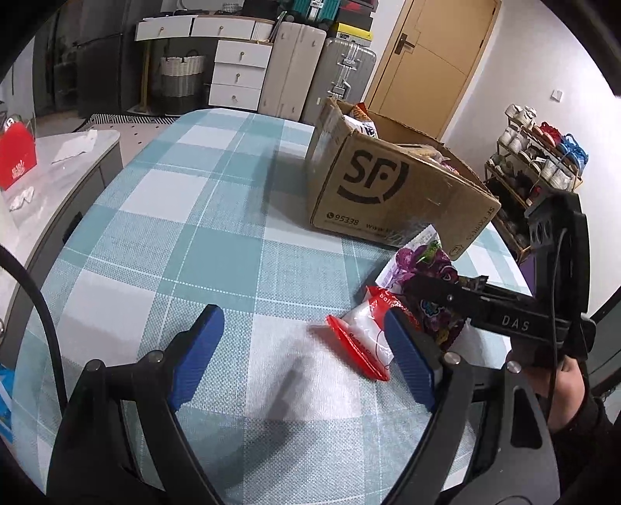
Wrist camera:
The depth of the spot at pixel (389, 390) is 0.16 m.
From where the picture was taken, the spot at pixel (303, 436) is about 0.13 m away.
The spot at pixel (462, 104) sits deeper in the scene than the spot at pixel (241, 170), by 1.58 m.
